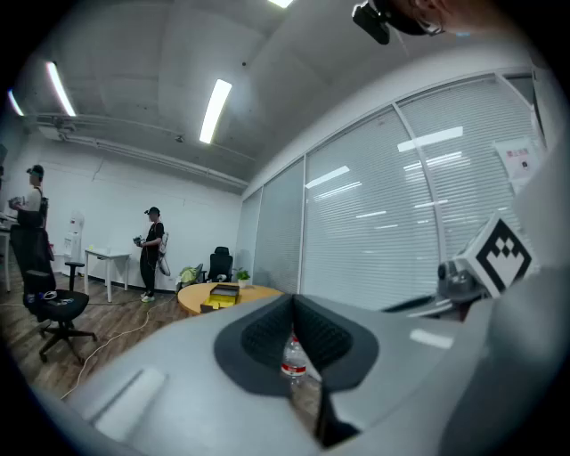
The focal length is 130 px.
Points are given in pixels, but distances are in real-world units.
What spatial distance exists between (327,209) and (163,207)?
3304 millimetres

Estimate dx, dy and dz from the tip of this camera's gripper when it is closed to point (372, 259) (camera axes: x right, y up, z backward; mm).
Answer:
(569, -170, -693)

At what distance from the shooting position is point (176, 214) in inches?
98.75

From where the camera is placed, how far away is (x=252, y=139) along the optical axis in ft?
8.989

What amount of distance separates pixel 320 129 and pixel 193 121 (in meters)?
2.869

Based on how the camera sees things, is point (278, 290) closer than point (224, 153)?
Yes

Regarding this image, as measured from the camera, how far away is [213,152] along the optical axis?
109.68 inches

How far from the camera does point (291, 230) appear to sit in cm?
152.5

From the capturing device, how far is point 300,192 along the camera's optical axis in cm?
152.5

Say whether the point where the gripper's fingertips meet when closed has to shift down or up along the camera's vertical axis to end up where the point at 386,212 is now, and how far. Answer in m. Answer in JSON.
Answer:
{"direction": "up", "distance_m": 0.149}

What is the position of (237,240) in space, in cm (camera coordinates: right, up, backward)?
(-119.1, -32.3, -309.4)

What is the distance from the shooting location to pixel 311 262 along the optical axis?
122.1cm

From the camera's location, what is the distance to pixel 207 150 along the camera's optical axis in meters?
2.710

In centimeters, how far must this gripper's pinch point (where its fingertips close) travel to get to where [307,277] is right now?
120.1

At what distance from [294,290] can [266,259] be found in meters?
0.678

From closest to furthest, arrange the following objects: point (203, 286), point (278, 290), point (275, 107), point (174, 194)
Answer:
point (203, 286) → point (278, 290) → point (275, 107) → point (174, 194)

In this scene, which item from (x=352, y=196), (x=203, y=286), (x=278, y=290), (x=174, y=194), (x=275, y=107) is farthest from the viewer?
(x=174, y=194)

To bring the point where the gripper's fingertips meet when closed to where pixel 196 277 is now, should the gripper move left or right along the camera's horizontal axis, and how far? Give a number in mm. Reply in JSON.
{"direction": "left", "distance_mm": 1747}

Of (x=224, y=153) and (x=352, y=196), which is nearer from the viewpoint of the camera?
(x=352, y=196)

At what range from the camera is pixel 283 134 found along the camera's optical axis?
2.230 metres

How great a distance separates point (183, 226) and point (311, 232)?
9.379 ft

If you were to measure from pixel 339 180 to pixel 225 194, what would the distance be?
9.963 ft

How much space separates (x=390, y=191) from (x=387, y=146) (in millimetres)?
387

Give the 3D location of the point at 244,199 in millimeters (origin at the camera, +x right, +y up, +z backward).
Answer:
(-1056, 662, -3206)

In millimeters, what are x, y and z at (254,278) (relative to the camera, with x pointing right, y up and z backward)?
(-524, -829, -2034)

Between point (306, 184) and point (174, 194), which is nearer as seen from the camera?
point (306, 184)

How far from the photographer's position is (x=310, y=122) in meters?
1.638
